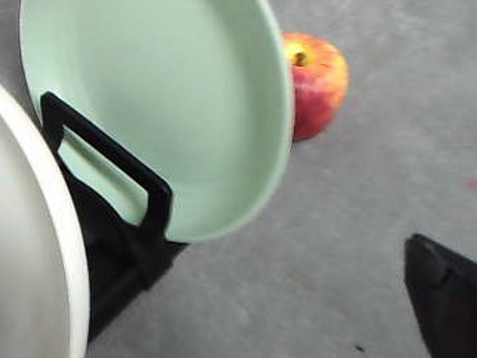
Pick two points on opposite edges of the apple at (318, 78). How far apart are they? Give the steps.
Actual size ≈ 7.0 cm
Opposite edges: (314, 36), (324, 131)
Apparent size = √((324 − 314)² + (131 − 36)²) = 96 px
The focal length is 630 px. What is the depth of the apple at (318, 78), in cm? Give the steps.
Distance = focal length × actual size / apparent size = 630 × 7.0 / 96 = 45.9 cm
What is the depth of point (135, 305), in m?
0.388
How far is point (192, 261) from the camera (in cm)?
40.9
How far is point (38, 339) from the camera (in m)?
0.278
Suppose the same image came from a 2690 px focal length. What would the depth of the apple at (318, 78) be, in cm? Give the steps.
Distance = focal length × actual size / apparent size = 2690 × 7.0 / 96 = 196.1 cm
